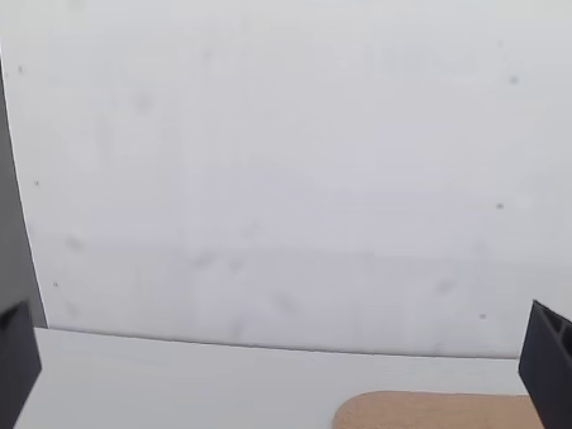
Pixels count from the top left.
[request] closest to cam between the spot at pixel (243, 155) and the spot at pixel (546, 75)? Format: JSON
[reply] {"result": "spot at pixel (546, 75)"}
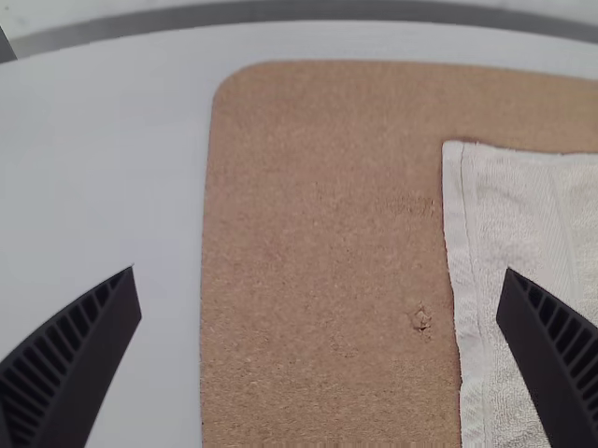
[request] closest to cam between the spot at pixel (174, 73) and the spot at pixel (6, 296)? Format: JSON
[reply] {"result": "spot at pixel (6, 296)"}
